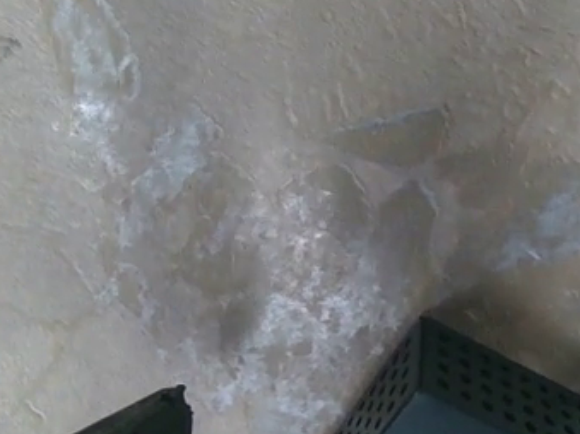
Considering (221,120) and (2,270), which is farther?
(2,270)

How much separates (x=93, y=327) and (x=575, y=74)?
0.112 meters

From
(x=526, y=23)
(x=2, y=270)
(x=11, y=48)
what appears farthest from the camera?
(x=2, y=270)

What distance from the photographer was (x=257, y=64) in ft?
0.439

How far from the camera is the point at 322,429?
16.8cm

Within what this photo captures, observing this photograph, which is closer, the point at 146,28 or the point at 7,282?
the point at 146,28

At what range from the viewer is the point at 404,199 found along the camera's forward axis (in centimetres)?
13.9

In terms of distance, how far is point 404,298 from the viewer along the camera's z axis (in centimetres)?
14.9

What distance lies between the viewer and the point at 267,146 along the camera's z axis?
14.0 cm

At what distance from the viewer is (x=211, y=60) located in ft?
0.445

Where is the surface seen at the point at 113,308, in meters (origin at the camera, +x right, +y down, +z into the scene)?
(-0.036, 0.020, 0.163)

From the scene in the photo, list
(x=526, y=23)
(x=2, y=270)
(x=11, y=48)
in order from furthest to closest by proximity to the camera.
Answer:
(x=2, y=270) > (x=11, y=48) > (x=526, y=23)

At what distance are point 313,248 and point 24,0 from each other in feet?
0.212

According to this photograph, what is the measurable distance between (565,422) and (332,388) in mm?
52

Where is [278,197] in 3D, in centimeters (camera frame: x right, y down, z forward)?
(-0.2, -0.4, 14.5)

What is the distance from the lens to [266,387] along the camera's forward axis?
0.544 ft

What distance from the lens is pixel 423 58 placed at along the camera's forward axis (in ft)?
0.417

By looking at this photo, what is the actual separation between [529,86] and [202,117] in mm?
59

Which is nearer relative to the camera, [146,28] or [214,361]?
[146,28]

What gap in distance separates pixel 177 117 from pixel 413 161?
0.142ft

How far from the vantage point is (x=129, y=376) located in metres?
0.171

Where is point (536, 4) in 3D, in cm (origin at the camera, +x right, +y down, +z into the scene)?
(4.1, -3.5, 11.9)

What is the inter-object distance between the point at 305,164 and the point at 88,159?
41 millimetres
